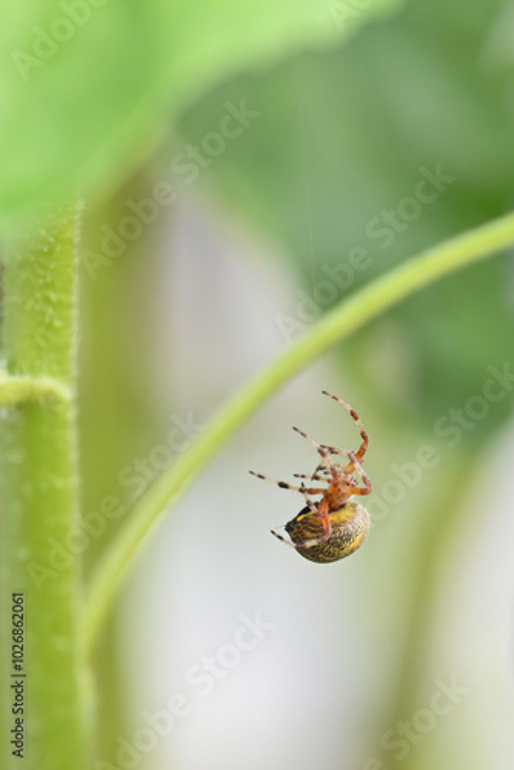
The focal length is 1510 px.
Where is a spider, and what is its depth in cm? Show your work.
Pixel: (334, 504)
Edges: (319, 561), (348, 404)
Apparent size = √((348 − 319)² + (561 − 404)²) = 160 px
Actual size ≈ 2.4 cm
Depth = focal length × actual size ÷ apparent size = 1510 × 2.4 ÷ 160 = 22.6 cm
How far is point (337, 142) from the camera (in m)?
0.253
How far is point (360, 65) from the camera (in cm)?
24.9
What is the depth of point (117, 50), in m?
0.135
